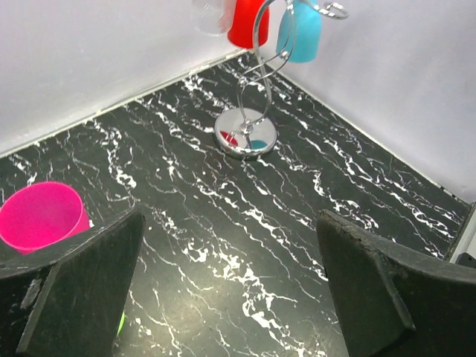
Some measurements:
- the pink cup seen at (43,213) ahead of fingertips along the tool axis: 4.6 in.
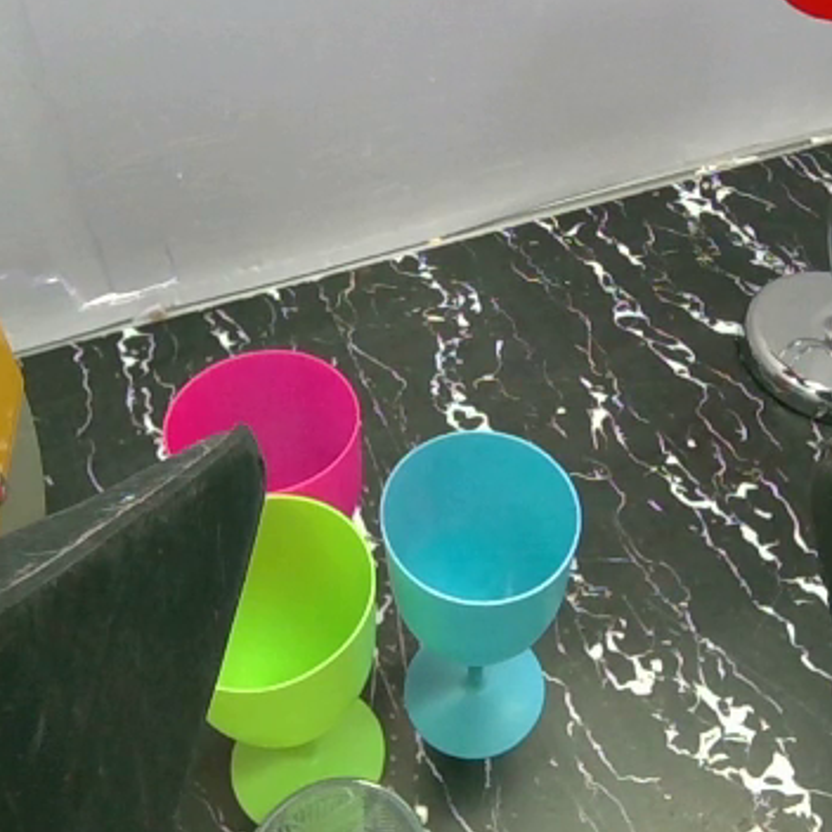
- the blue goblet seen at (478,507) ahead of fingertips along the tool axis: 5.4 in.
